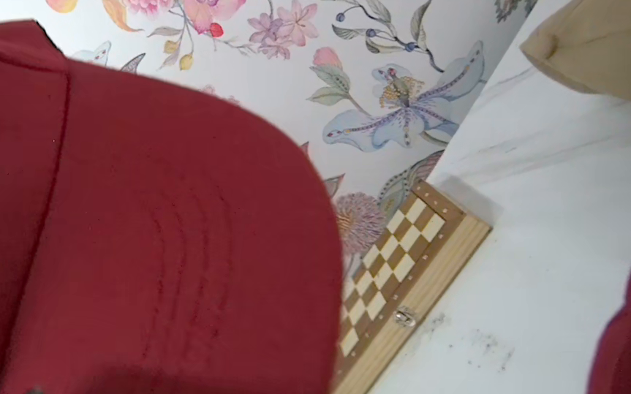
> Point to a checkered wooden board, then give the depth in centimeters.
column 410, row 276, 58.7 cm
